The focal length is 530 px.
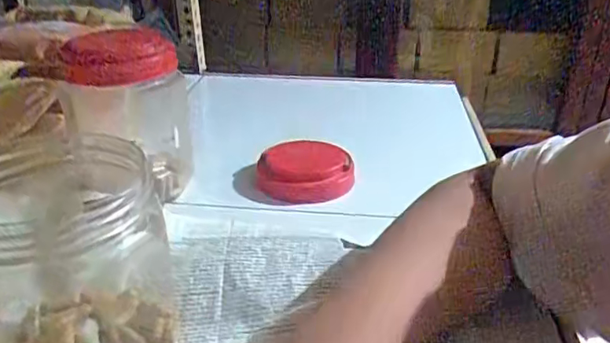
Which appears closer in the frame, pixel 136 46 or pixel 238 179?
pixel 136 46

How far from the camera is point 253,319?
0.340 meters

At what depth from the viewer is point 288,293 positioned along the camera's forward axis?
1.157ft

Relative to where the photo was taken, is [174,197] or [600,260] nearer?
[600,260]

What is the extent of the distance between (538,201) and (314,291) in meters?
0.150

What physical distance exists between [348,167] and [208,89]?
1.084 ft

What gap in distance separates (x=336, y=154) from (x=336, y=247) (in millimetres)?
167

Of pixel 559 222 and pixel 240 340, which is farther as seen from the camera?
pixel 240 340

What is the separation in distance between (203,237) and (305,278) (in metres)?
0.086

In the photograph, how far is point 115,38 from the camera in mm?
464

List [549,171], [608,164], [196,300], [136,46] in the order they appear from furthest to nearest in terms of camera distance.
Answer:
[136,46]
[196,300]
[549,171]
[608,164]

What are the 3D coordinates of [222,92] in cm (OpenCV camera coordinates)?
(-11.5, -11.0, 74.0)

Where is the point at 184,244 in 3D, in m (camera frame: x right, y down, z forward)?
(-0.089, 0.054, 0.391)

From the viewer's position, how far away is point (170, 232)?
398 mm

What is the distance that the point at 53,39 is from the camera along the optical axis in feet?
1.676

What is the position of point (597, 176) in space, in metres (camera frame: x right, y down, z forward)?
(0.158, 0.003, 0.286)

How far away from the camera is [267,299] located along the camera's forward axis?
349 millimetres

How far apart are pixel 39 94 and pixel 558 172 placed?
1.444 ft

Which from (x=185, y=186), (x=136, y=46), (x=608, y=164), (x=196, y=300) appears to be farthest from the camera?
(x=185, y=186)

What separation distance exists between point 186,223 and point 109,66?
0.184 m

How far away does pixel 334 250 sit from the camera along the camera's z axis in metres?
0.391

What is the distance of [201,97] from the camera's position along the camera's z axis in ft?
2.606

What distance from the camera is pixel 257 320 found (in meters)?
0.338
